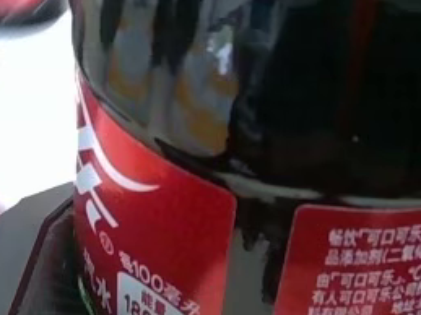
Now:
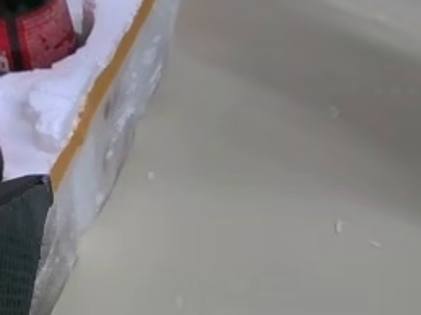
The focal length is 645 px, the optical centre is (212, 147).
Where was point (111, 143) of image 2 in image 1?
hidden
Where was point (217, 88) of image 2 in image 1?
hidden
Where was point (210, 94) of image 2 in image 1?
hidden
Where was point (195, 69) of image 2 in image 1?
hidden
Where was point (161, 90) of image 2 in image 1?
hidden
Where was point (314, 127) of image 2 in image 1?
hidden
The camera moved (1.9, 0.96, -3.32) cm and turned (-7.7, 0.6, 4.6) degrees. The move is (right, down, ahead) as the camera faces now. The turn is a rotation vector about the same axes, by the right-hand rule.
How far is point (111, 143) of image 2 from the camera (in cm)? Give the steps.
Match in image 1: hidden, so can't triangulate
Depth by eye ≈ 31.7 cm
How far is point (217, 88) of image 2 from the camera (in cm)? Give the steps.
Match in image 1: hidden, so can't triangulate
Depth by eye ≈ 39.4 cm
